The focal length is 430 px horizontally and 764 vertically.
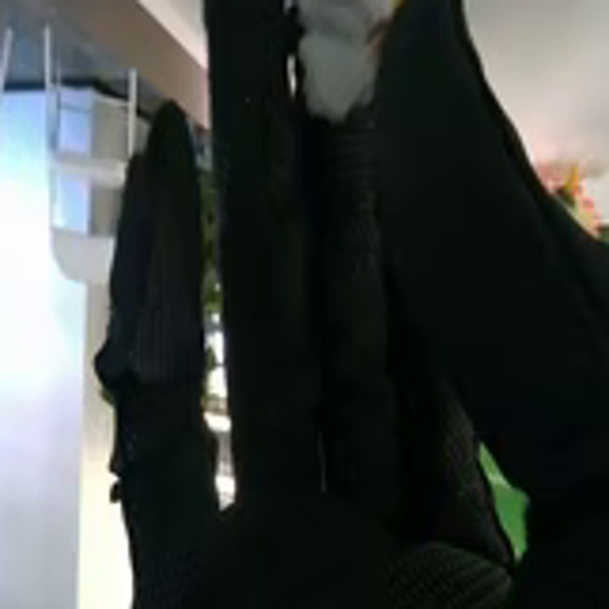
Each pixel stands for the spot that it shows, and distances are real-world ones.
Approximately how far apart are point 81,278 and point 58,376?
0.425 meters

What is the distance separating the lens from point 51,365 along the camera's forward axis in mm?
2897

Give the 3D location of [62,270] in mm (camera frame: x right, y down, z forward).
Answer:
(-1548, -123, 2803)

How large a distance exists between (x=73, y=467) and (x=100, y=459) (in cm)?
17.6

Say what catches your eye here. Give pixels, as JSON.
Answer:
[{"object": "blurred whitish flower", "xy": [338, 62]}]

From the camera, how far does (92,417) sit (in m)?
2.923

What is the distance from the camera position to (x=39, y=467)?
2.900m

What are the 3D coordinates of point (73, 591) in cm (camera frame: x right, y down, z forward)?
(-150.3, 105.7, 284.1)

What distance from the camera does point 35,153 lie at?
293.3 centimetres

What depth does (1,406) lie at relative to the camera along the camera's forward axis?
2.960 metres

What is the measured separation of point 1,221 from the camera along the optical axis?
9.779ft

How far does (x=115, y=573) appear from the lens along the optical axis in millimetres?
3183

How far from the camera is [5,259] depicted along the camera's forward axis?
297.0 centimetres

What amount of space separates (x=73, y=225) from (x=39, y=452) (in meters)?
0.887
